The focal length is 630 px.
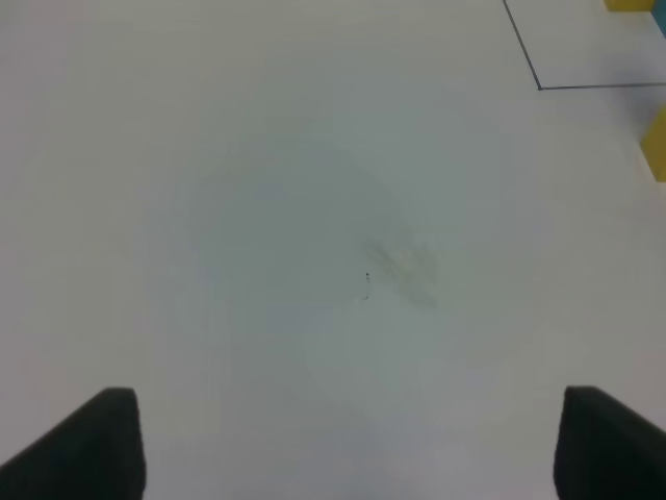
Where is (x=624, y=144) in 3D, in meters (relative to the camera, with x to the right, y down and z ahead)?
(0.221, -0.085, 0.493)

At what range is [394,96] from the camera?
0.513 meters

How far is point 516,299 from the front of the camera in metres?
0.413

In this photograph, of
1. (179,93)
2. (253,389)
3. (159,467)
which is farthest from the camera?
(179,93)

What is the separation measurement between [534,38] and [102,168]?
1.246 ft

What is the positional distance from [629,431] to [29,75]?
531mm

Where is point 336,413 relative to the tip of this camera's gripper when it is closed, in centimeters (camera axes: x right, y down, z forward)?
(-0.5, 6.2, 24.2)

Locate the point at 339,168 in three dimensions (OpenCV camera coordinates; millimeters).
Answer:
(1, -64, 469)

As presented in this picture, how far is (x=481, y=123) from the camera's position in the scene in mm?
500

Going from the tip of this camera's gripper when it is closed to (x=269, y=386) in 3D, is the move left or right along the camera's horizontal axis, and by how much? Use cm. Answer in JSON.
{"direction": "left", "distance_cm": 4.5}

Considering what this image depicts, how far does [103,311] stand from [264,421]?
0.125m

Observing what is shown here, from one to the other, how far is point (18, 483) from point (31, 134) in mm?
448

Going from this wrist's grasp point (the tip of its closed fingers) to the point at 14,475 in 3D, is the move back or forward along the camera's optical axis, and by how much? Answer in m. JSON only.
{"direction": "back", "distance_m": 0.036}

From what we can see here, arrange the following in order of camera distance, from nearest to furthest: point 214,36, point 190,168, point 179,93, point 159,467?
point 159,467
point 190,168
point 179,93
point 214,36

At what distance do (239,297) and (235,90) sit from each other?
0.630 ft

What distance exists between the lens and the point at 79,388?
369 mm

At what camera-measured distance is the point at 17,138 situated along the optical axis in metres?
0.472

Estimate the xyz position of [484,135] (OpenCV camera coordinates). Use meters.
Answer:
(0.113, -0.092, 0.493)

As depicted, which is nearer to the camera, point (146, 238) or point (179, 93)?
point (146, 238)

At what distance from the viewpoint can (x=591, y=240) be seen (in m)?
0.441

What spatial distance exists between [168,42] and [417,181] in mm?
250

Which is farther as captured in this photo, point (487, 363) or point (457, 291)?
point (457, 291)

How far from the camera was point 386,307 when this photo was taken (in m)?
0.405

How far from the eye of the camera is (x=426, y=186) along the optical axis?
1.517 feet

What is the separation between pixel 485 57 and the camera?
54.3 cm

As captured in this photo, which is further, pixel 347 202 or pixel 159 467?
pixel 347 202

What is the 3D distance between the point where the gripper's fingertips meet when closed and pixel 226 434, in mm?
253
